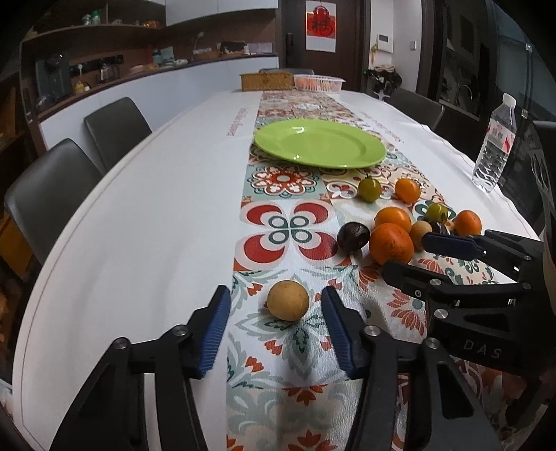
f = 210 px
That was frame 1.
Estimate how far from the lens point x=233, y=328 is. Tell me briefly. Roughly 0.137 metres from the viewpoint.
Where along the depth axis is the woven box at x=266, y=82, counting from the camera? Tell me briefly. Estimated at 0.844 metres.
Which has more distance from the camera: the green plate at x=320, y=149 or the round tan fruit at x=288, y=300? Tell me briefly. The green plate is the more distant one.
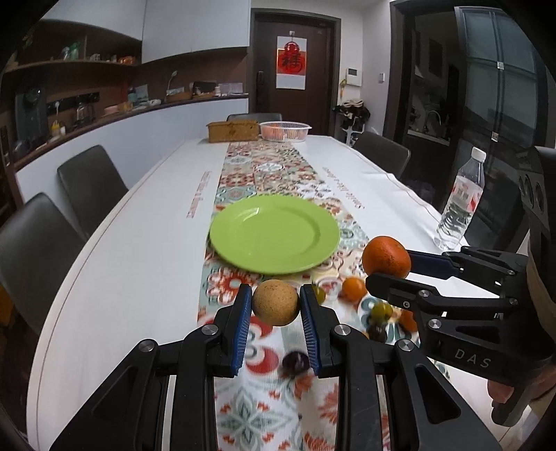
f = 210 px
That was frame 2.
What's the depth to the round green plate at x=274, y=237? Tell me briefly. Around 0.363 metres.
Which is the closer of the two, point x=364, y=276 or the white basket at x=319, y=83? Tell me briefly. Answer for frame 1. Closer: point x=364, y=276
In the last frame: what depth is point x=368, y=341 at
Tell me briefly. 0.067 metres, roughly.
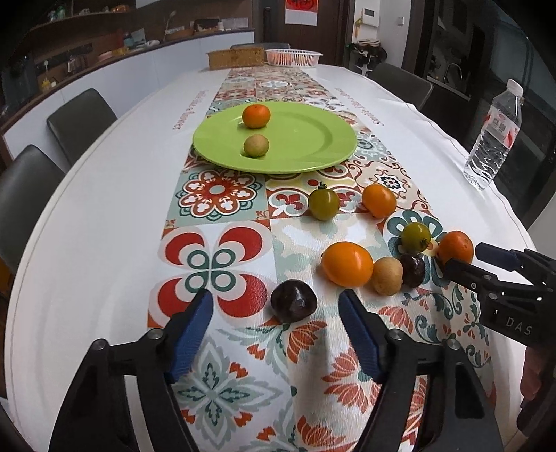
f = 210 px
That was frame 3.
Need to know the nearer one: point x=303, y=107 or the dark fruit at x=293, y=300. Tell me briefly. The dark fruit at x=293, y=300.
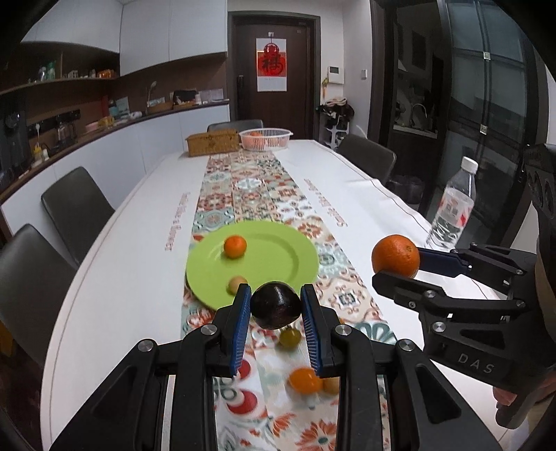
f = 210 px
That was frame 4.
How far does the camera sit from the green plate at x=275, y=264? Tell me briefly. 0.360 metres.
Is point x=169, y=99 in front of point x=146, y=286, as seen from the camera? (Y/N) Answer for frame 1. N
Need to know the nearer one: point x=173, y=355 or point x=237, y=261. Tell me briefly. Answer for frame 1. Closer: point x=173, y=355
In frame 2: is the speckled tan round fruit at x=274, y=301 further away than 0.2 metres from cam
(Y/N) N
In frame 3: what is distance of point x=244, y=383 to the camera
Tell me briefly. 0.109 metres from the camera.
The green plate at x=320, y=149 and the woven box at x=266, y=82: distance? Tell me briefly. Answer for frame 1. Looks like 0.813 metres.
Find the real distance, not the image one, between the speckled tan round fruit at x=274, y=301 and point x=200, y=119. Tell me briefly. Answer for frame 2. About 2.038 metres.
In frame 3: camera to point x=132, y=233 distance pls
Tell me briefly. The depth is 0.177 metres.
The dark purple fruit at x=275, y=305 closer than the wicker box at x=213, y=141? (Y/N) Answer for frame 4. Y
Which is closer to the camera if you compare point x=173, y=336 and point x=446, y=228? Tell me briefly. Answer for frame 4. Point x=173, y=336 is in front.
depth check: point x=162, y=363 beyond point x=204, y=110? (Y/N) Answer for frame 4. N
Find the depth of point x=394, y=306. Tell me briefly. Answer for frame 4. It's 0.283 metres away.
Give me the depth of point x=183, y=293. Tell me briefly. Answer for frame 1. I'd say 0.156 metres.
